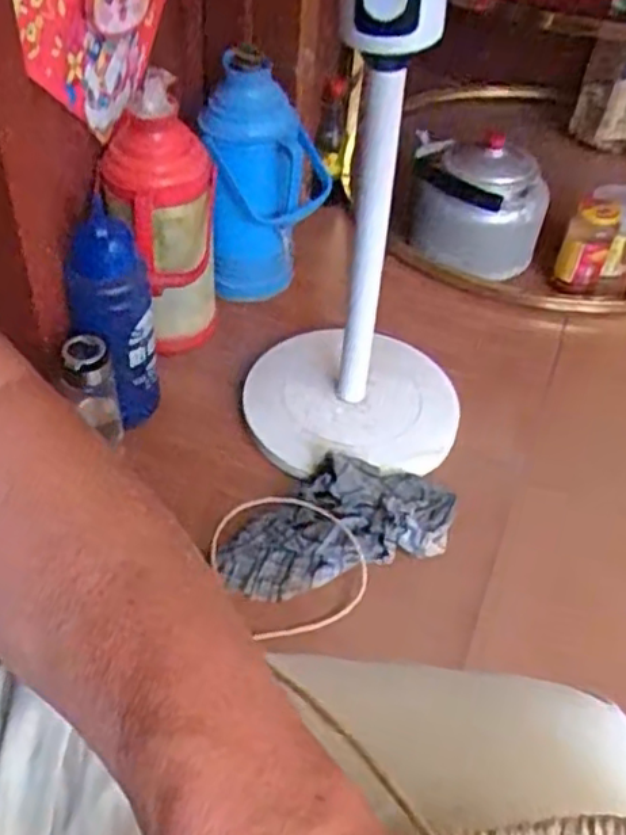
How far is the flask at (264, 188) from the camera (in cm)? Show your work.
Edges: (243, 45), (272, 298)
Physical span: about 37.8 cm
Apparent span = sqrt((272 - 243)^2 + (298 - 45)^2) = 255 px
Focal length: about 800 px
Distance from the camera = focal length * physical span / apparent span = 800 * 37.8 / 255 = 118.6 cm
